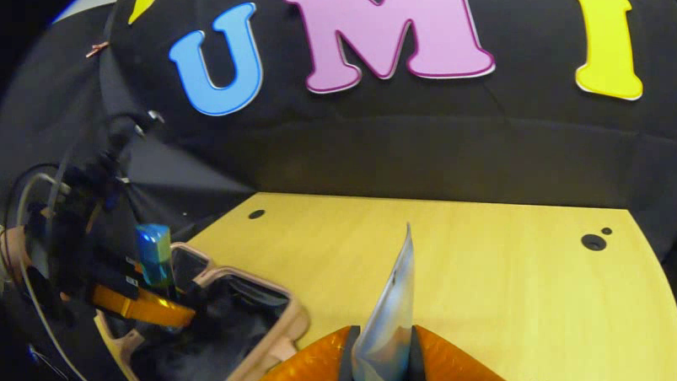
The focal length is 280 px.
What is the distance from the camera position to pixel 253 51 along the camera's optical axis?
0.530 metres

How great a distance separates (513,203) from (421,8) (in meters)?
0.508

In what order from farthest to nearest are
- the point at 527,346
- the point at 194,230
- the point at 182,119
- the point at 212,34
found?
1. the point at 194,230
2. the point at 182,119
3. the point at 212,34
4. the point at 527,346

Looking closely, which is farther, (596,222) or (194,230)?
(194,230)

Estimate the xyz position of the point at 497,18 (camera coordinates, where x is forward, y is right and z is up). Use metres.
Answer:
(0.314, 0.250, 0.349)

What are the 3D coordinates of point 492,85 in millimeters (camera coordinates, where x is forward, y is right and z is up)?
(392, 265, 221)

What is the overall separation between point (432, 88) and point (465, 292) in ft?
1.344

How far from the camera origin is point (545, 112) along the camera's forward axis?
0.371 metres

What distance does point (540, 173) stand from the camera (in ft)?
1.459

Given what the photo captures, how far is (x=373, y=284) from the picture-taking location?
44.7 cm

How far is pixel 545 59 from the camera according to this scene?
1.036ft

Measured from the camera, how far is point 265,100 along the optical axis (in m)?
0.607

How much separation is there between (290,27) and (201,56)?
0.289m

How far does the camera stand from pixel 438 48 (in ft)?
1.287

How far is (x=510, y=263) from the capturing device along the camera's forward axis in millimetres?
377

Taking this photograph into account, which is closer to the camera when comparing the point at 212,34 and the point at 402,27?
the point at 402,27

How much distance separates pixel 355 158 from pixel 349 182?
89 mm

